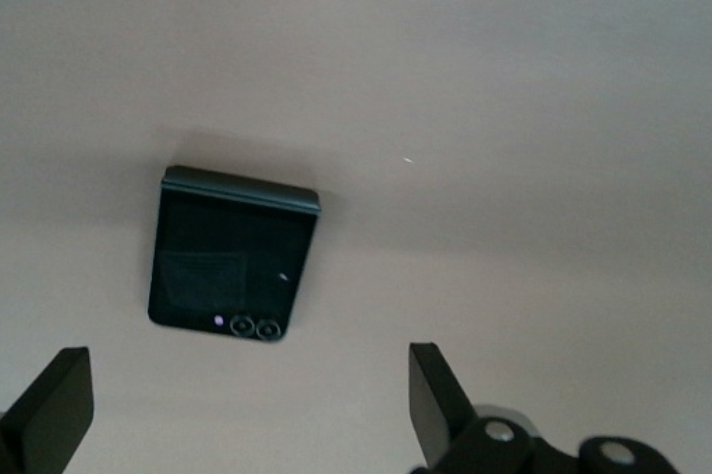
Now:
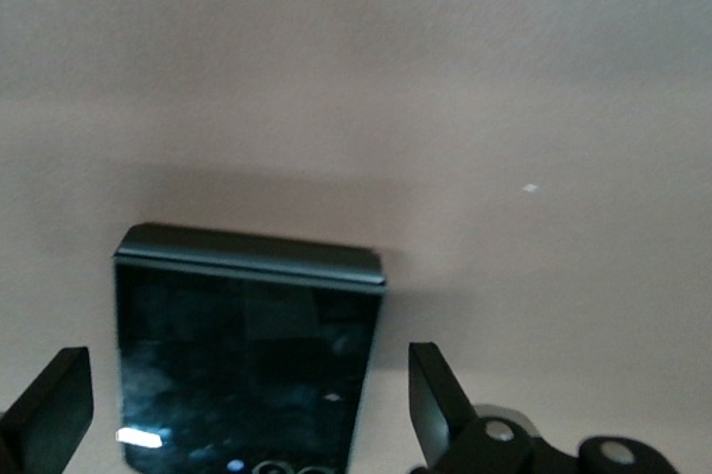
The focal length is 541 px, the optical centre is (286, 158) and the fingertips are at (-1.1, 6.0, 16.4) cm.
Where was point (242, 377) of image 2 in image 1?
[228, 263]
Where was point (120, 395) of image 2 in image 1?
[151, 270]
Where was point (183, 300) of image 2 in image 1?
[199, 212]
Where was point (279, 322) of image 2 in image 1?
[256, 229]
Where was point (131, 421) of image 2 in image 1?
[155, 288]
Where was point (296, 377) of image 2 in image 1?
[262, 264]
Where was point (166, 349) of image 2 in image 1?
[185, 243]
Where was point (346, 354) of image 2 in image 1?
[293, 251]
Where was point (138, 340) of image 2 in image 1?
[169, 236]
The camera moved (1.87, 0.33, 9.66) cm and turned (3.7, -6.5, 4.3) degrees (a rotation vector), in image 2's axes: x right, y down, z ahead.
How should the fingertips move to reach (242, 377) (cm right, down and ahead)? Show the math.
Same point in image 1: (228, 263)
Lens distortion: small
Corrected for the turn = (228, 263) rotated by (-3.7, 6.5, -4.3) degrees = (299, 301)
Shift in y = 301 - 377 = -76 px
Pixels from centre = 301 - 158 = 143 px
Depth = (focal length · move down - pixels from centre · move ahead) / shift = (541 · 0.33 - 143 · 9.66) / (-76) = (178.53 - 1381.38) / (-76) = -1202.85 / (-76) = 15.8 cm
Right of the camera = (x - centre x) · depth / focal length = (242 - 286) · 15.8 / 541 = -1.3 cm
Down from the camera = (y - centre y) · depth / focal length = (377 - 158) · 15.8 / 541 = 6.4 cm
Offset = (right, down, depth) - fingertips = (-1.3, 6.4, 15.8) - (-1.1, 6.0, 16.4) = (-0.2, 0.4, -0.6) cm
Between the fingers? yes
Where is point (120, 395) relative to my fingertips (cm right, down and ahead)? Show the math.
Same point in image 1: (151, 270)
Lens distortion: small
Corrected for the turn = (151, 270) rotated by (-3.7, 6.5, -4.3) degrees = (223, 312)
Shift in x = 223 - 120 = 103 px
Pixels from centre = 223 - 286 = -63 px
Depth = (focal length · move right - pixels from centre · move ahead) / shift = (541 · 1.87 - (-63) · 9.66) / 103 = (1011.67 - (-608.58)) / 103 = 1620.25 / 103 = 15.7 cm
Right of the camera = (x - centre x) · depth / focal length = (120 - 286) · 15.7 / 541 = -4.8 cm
Down from the camera = (y - centre y) · depth / focal length = (395 - 158) · 15.7 / 541 = 6.9 cm
Offset = (right, down, depth) - fingertips = (-4.8, 6.9, 15.7) - (-1.1, 6.0, 16.4) = (-3.7, 0.9, -0.7) cm
Between the fingers? maybe
